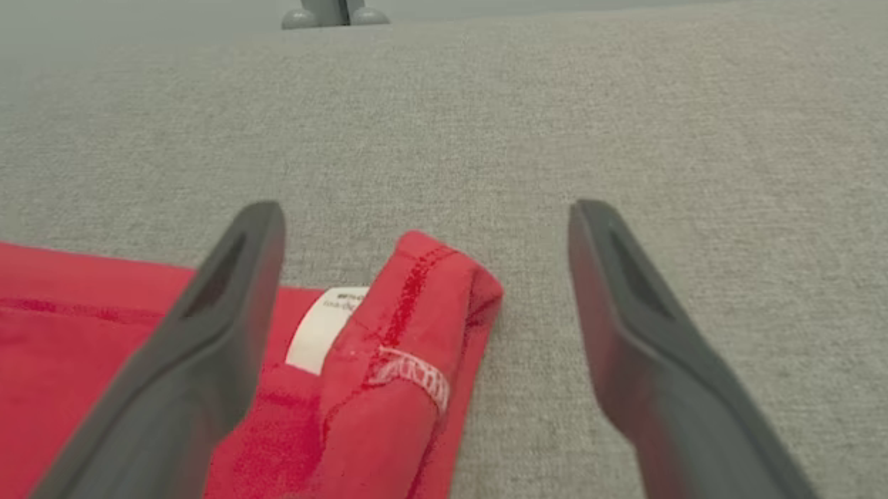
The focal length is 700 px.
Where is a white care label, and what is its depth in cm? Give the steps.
Position in the image: (323, 319)
Edges: (298, 367), (345, 287)
Apparent size = √((345 - 298)² + (367 - 287)²) = 93 px
Actual size ≈ 2.5 cm
Distance from the camera = focal length × actual size / apparent size = 700 × 2.5 / 93 = 18.8 cm
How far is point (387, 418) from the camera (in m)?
0.15
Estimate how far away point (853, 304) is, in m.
0.19
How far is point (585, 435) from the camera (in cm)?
16.6
